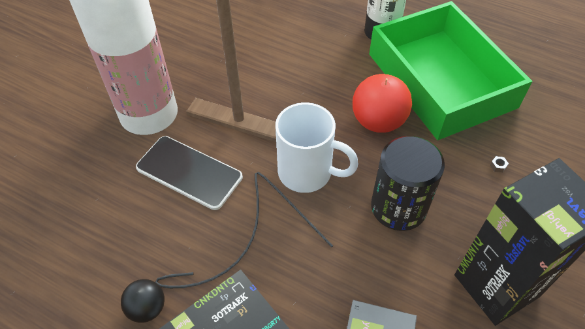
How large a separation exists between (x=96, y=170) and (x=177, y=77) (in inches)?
8.01

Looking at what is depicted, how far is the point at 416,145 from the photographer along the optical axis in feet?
2.080

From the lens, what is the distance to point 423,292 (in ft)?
2.110

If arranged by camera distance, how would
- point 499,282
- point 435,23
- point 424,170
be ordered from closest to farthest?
point 499,282 → point 424,170 → point 435,23

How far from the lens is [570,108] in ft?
2.661

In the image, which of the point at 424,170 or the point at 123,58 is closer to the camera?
the point at 424,170

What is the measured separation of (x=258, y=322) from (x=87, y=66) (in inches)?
20.73

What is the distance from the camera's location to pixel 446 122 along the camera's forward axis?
748 mm

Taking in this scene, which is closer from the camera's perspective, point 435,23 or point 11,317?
point 11,317

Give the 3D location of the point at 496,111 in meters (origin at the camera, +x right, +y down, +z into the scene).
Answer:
(0.300, -0.078, 0.788)

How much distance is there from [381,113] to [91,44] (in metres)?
0.385

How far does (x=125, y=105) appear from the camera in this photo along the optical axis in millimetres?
737

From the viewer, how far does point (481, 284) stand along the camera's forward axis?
23.85 inches

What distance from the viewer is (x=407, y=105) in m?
0.740

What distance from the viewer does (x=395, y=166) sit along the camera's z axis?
61.6cm

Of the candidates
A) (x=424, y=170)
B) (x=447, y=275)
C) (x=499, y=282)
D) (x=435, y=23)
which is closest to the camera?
(x=499, y=282)

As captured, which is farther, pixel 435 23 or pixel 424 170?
pixel 435 23

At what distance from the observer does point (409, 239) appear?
0.684 m

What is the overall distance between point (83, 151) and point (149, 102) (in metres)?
0.127

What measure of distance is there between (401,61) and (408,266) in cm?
30.8

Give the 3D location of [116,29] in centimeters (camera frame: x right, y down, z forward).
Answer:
(-20.7, -15.9, 62.9)

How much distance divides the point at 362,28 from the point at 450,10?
14.5 centimetres

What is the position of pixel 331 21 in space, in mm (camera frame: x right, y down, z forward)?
(68, -250, 932)
